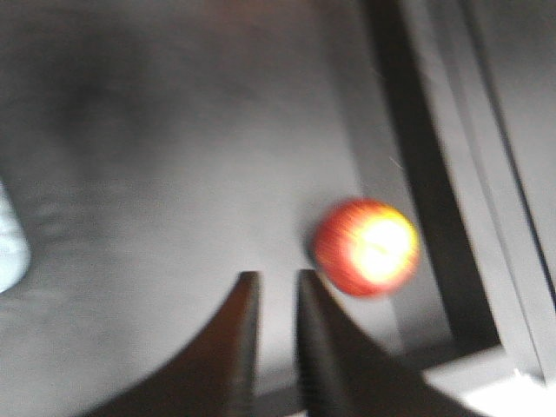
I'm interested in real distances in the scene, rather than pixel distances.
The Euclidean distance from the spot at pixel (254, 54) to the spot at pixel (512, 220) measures 0.26 m.
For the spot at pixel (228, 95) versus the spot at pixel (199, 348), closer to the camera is the spot at pixel (199, 348).
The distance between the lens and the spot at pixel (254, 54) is 0.40 m.
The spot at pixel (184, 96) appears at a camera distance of 0.39 m.
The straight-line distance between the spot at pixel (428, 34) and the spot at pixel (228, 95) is 0.18 m.
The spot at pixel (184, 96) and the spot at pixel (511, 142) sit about 0.28 m from each other.
